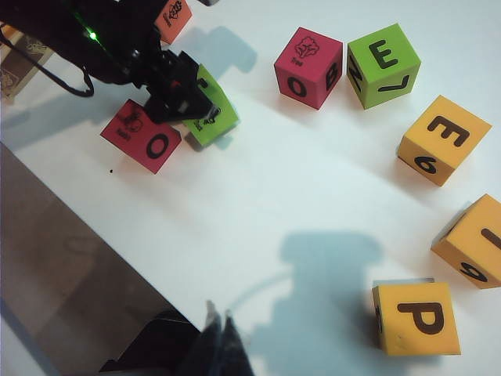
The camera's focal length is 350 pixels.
To get the red block at x=308, y=66 over to the yellow cube at x=446, y=133, would it have to go right or left in the image?
(A) right
(B) left

A

Does the claw lie to the left of the lime-green block at x=383, y=60 here?
(A) Yes
(B) No

A

If the gripper moves 60 cm forward, will its fingertips undershoot the red block at x=308, y=66?
(A) No
(B) Yes

A

